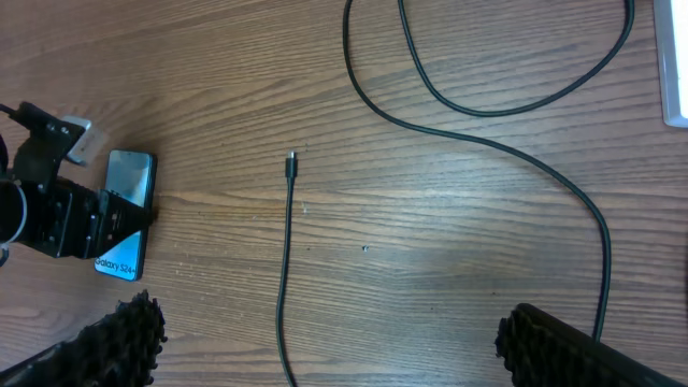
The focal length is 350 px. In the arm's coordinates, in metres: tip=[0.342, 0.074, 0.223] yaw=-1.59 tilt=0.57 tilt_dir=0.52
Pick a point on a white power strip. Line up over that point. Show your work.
White power strip: pixel (668, 39)
Where the gripper would land: (422, 243)
Offset right in the image ≈ 0.177 m
Offset up in the image ≈ 0.155 m
Image right, in the arm's axes = (cos(yaw), sin(yaw)) = (cos(-1.59), sin(-1.59)) = (-0.019, -1.000)
Image up, in the arm's axes = (-sin(yaw), cos(yaw)) = (1.000, -0.019)
Move = offset right * image right + offset up * image up = 0.177 * (-0.019, -1.000) + 0.155 * (1.000, -0.019) = (0.152, -0.180) m
New position = tip + move = (0.342, 0.074) + (0.152, -0.180) = (0.494, -0.106) m
Distance to move = sqrt(0.152^2 + (-0.180)^2) = 0.236 m
Lined up before the move (within 0.02 m)? 0.236 >= 0.02, so no
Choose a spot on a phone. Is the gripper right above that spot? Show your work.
Phone: pixel (130, 182)
Where the gripper would land: (422, 243)
Offset right in the image ≈ -0.347 m
Offset up in the image ≈ 0.062 m
Image right, in the arm's axes = (cos(yaw), sin(yaw)) = (cos(-1.59), sin(-1.59)) = (-0.019, -1.000)
Image up, in the arm's axes = (-sin(yaw), cos(yaw)) = (1.000, -0.019)
Move = offset right * image right + offset up * image up = -0.347 * (-0.019, -1.000) + 0.062 * (1.000, -0.019) = (0.069, 0.346) m
New position = tip + move = (0.342, 0.074) + (0.069, 0.346) = (0.411, 0.420) m
Distance to move = sqrt(0.069^2 + 0.346^2) = 0.353 m
Lined up (within 0.02 m)? 0.353 >= 0.02, so no
